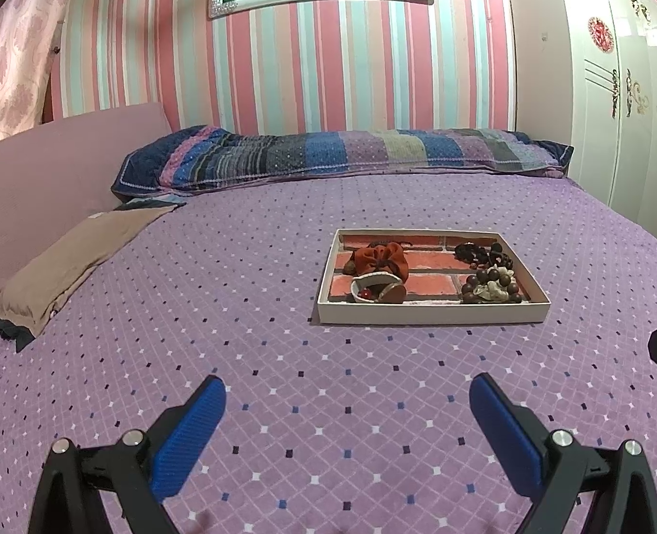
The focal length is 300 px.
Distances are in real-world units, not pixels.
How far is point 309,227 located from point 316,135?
0.950 metres

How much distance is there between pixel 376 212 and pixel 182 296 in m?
0.500

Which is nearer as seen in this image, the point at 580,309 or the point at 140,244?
the point at 580,309

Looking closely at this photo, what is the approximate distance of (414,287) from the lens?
0.454 metres

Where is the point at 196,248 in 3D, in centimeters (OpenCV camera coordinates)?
(-31.8, -4.7, 66.5)

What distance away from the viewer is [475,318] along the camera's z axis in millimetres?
360

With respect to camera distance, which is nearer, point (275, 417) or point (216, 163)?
point (275, 417)

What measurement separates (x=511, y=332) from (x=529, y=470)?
1.169 feet

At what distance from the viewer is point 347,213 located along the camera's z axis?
0.759 meters

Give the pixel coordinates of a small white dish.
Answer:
[374,290]

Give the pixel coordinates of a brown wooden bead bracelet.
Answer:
(490, 285)

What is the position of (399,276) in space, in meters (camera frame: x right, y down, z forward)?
(0.107, 0.014, 0.440)

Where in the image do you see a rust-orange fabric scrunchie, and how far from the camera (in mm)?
(384, 260), 453 mm

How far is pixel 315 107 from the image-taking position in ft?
5.307

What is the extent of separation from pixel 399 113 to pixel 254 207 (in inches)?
47.88

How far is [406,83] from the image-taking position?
4.946ft

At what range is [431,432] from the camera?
9.38 inches

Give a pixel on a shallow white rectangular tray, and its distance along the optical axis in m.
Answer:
(435, 313), 0.366 m

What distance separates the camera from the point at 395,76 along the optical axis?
58.70 inches

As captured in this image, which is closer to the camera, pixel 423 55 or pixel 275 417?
pixel 275 417

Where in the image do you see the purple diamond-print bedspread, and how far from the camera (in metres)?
(297, 430), 0.256 metres

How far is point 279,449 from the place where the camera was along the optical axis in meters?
0.238
